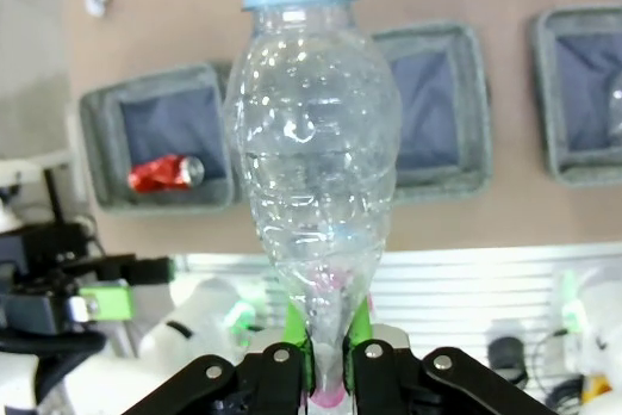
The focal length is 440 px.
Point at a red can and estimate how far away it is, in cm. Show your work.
Location: (170, 172)
Edge pixels: (164, 157), (167, 189)
Apparent span = √((167 - 164)² + (189 - 157)²) = 32 px
Real span ≈ 5.4 cm
Distance = focal length · real span / apparent span = 440 · 5.4 / 32 = 74.2 cm
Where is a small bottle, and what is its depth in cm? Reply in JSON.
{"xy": [313, 97], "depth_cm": 9.6}
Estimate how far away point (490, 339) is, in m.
0.79
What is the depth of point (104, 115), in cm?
73.3
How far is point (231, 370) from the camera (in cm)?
10.0
